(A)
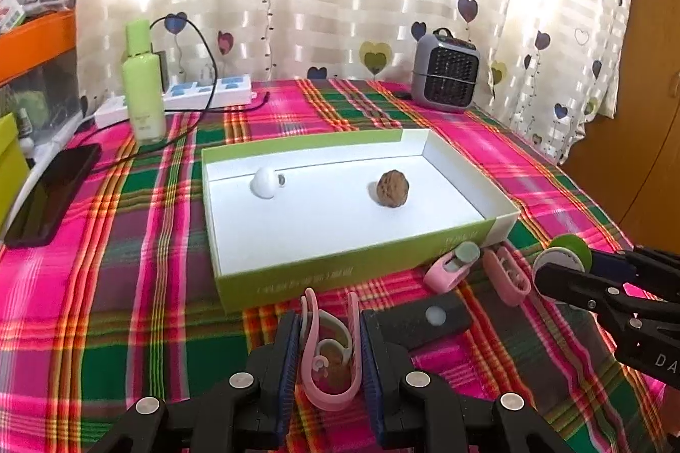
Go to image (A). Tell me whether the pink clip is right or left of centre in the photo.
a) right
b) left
a) right
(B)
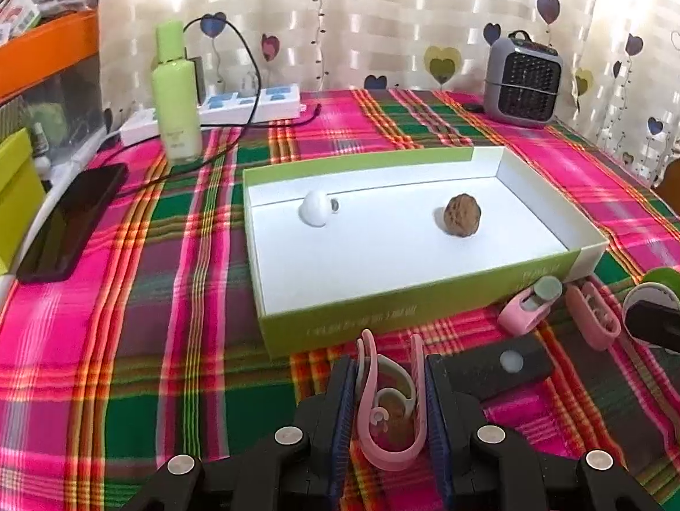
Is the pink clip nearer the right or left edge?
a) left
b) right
b) right
